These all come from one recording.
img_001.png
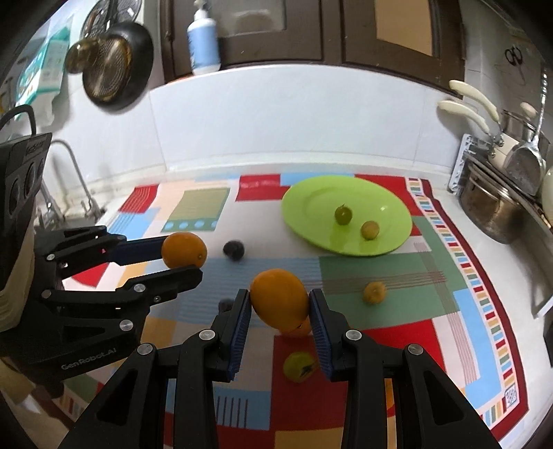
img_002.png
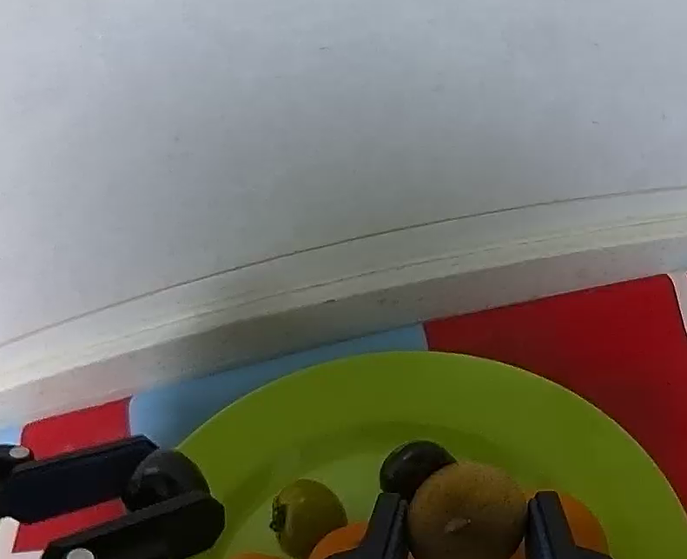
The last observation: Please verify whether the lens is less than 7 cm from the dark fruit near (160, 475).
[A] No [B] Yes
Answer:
[A] No
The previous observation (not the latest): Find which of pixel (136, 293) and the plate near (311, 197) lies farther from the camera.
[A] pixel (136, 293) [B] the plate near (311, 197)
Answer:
[B] the plate near (311, 197)
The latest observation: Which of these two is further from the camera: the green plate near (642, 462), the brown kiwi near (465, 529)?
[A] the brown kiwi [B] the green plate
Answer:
[B] the green plate
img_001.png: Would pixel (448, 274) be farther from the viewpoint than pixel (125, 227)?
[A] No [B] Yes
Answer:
[A] No
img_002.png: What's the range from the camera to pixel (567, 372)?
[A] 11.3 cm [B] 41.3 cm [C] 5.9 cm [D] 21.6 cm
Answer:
[D] 21.6 cm
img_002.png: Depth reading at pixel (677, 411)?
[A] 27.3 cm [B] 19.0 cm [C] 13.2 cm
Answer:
[B] 19.0 cm
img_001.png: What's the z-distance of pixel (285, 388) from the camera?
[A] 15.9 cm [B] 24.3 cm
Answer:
[A] 15.9 cm
